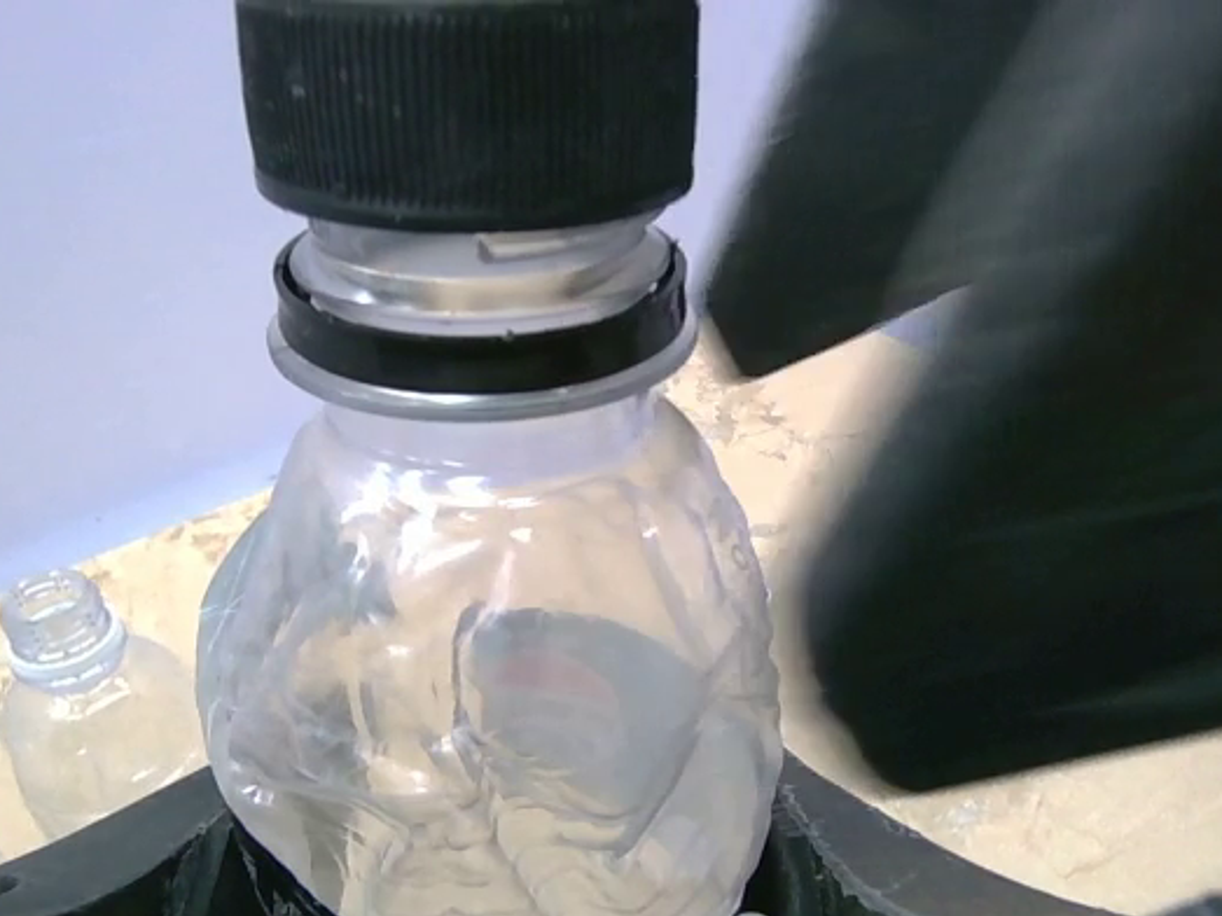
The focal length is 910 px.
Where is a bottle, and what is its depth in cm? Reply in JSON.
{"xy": [99, 725], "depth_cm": 27.3}
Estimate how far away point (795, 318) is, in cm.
10.2
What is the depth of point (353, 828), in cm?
7.0
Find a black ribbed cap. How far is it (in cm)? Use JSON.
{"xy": [400, 115], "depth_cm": 5.0}
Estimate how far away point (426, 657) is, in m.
0.067
